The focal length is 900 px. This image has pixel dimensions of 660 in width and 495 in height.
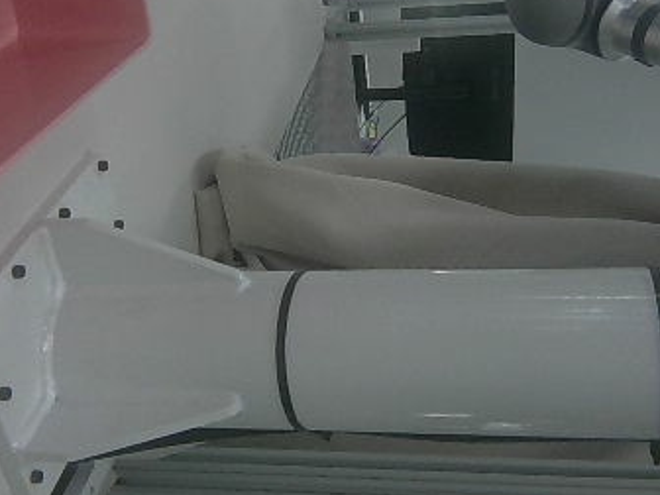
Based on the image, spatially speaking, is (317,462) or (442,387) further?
(317,462)

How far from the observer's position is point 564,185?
1072 millimetres

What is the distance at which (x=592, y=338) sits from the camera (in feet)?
2.013

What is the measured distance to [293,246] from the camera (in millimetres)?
1029

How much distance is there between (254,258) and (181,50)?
0.252 meters

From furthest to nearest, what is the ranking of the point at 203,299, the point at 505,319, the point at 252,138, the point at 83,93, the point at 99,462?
the point at 252,138 → the point at 99,462 → the point at 203,299 → the point at 505,319 → the point at 83,93

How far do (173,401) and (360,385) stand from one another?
0.137m

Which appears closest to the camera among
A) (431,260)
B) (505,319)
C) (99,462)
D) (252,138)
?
(505,319)

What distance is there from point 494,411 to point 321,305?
14.2 centimetres

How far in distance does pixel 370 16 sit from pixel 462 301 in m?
1.667

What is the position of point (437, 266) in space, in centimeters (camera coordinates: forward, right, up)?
(100.5, 11.9, -2.1)

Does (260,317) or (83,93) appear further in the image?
(260,317)

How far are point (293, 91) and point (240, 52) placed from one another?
31.4cm

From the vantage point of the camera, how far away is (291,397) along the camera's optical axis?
653 millimetres

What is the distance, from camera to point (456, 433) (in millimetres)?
660

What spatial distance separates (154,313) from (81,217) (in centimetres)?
12.6

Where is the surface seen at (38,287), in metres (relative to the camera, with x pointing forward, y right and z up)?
(0.672, -0.215, -0.030)

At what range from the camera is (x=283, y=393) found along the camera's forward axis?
652 mm

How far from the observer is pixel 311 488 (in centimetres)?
79.7

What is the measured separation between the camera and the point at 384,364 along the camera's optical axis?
0.637 meters

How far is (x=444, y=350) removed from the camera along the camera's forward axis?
63.0 cm

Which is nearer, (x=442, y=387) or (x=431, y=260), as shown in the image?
(x=442, y=387)

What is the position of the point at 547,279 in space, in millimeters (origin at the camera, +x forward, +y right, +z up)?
(651, 156, -23)
